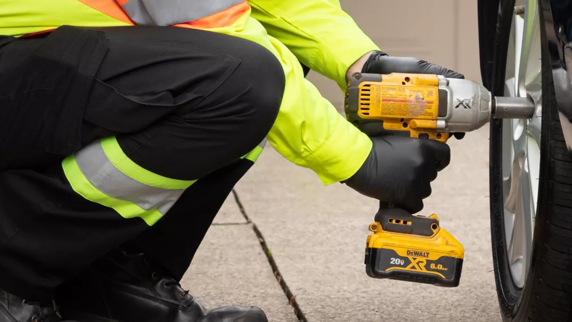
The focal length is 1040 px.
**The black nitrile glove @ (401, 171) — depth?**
~121.0 cm

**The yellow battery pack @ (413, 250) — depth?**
~125.5 cm

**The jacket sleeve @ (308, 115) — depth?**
~116.9 cm

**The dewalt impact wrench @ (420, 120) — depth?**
~125.3 cm

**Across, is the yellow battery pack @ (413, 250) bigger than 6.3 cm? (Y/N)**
Y

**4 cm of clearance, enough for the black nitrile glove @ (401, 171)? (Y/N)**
N

